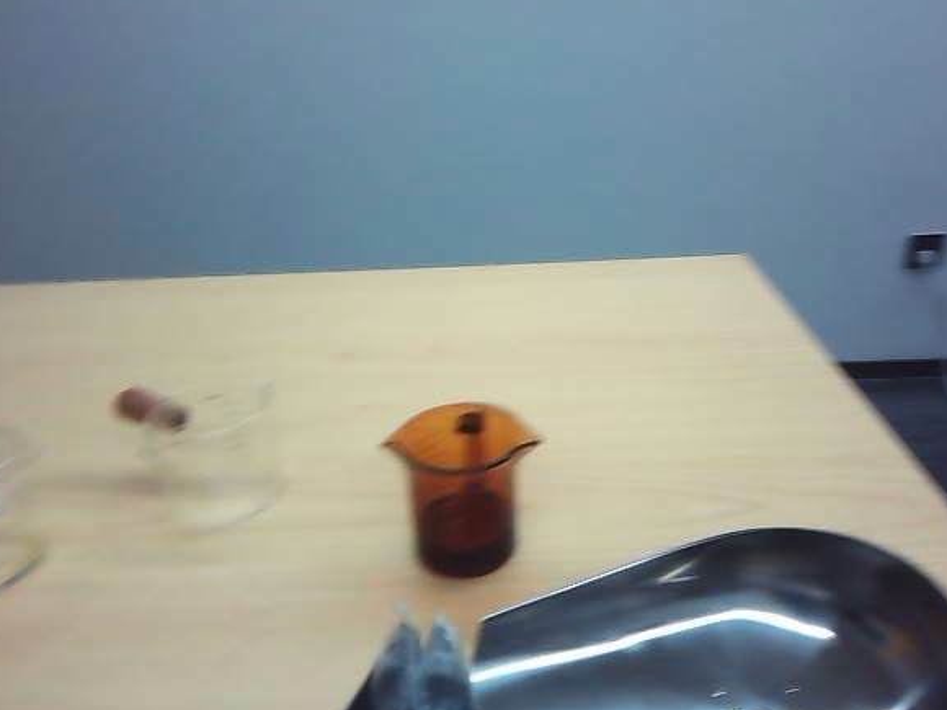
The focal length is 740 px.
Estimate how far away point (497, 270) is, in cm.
71.8
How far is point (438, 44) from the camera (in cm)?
167.1
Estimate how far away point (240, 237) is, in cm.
184.6
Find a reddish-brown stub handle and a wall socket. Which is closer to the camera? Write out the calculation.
Reddish-brown stub handle: at (134, 402), depth ~ 41.1 cm
Wall socket: at (926, 247), depth ~ 192.9 cm
Depths: 41.1 < 192.9
Closer to the camera: reddish-brown stub handle
